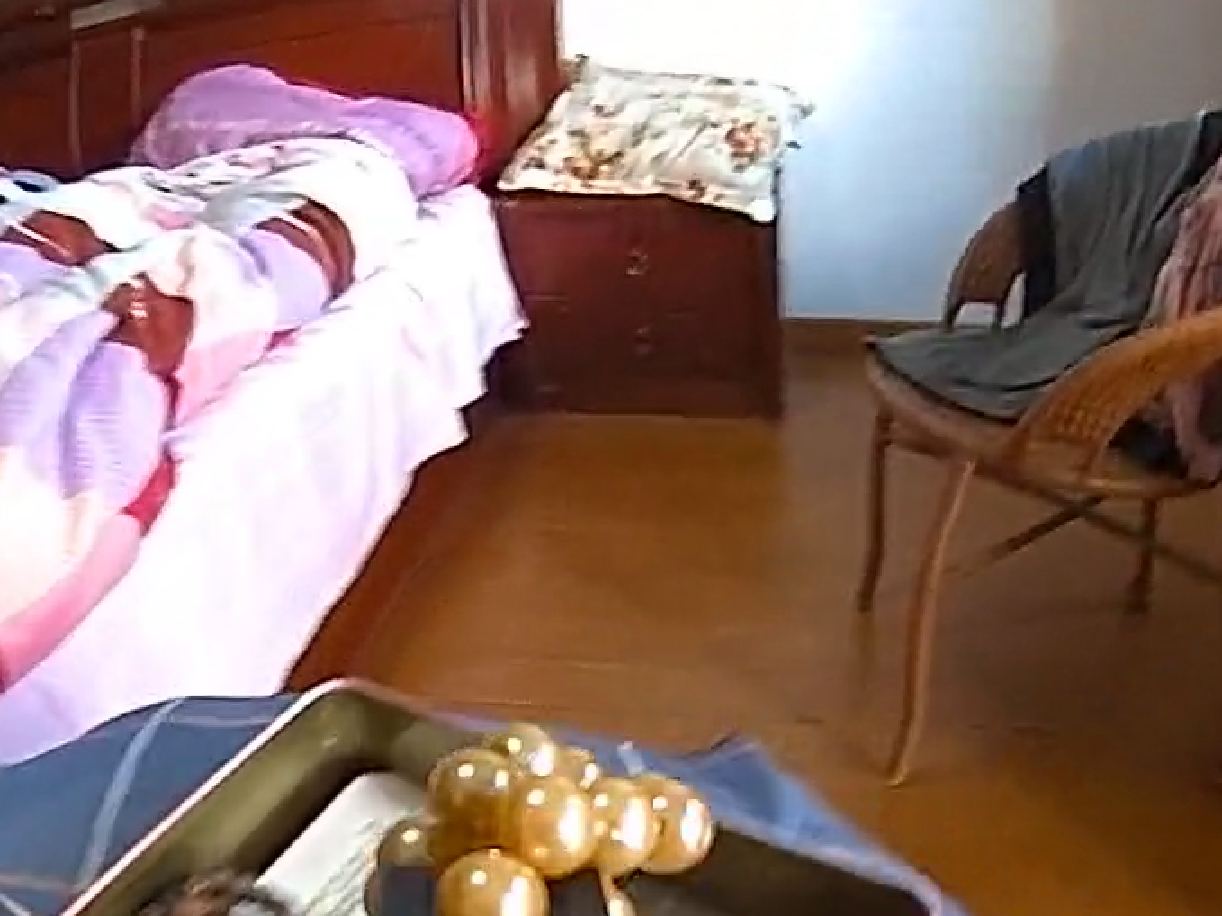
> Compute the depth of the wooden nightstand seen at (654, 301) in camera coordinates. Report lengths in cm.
199.5 cm
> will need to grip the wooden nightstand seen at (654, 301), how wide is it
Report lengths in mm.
483 mm
